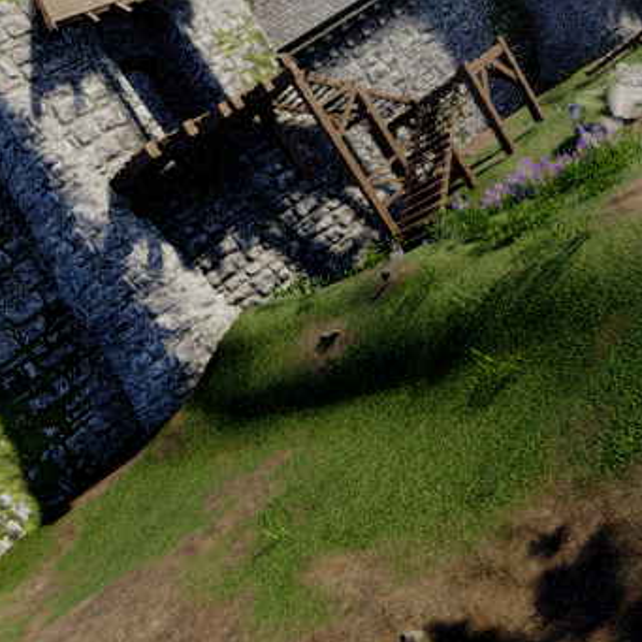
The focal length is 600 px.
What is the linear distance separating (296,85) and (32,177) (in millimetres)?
7937

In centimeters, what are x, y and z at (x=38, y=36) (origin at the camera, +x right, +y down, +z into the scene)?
(-701, -697, 1461)

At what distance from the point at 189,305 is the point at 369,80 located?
15.4 meters

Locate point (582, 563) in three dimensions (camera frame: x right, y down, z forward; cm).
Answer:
(197, 188, 476)

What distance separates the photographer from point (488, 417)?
768 cm

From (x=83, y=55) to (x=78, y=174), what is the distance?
3.53 m

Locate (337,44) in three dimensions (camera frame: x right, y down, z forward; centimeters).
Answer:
(51, -1108, 2535)

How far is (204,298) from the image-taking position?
15.4 m

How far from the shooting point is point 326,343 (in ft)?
39.1

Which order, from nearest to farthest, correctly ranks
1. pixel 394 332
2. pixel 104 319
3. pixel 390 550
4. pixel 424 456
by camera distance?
pixel 390 550
pixel 424 456
pixel 394 332
pixel 104 319

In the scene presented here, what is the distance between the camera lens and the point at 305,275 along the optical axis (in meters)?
18.5

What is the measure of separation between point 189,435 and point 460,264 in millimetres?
7258

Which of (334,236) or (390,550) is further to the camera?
(334,236)

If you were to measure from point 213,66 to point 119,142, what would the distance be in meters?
4.39

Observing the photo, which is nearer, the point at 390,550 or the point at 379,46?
the point at 390,550

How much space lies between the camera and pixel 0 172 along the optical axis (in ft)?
48.1

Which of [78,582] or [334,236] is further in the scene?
[334,236]

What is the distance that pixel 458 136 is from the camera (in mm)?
28051

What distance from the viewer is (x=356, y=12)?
83.5ft

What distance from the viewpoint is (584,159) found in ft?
37.4

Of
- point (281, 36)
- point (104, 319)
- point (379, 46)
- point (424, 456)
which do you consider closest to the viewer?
point (424, 456)

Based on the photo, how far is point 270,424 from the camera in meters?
12.0

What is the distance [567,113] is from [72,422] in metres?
18.9
